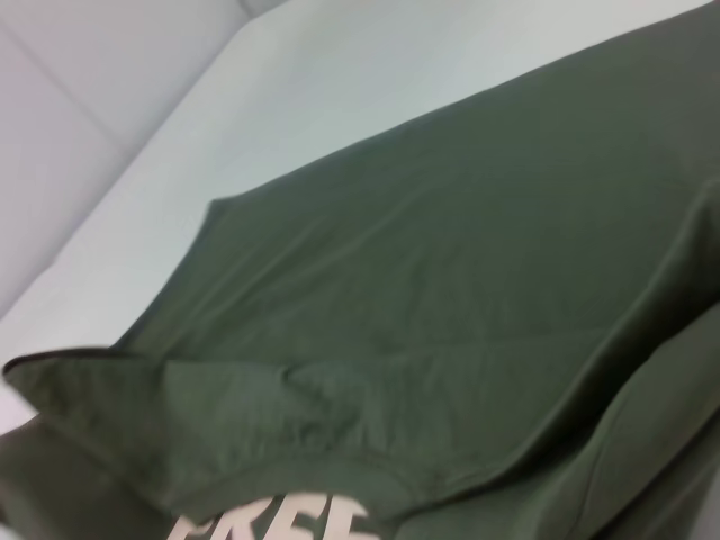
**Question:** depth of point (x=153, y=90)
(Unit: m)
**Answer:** 1.08 m.

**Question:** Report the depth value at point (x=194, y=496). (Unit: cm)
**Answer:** Depth: 40 cm.

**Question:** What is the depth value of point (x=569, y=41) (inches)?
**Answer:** Around 20 in.

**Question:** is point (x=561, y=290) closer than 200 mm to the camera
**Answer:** No

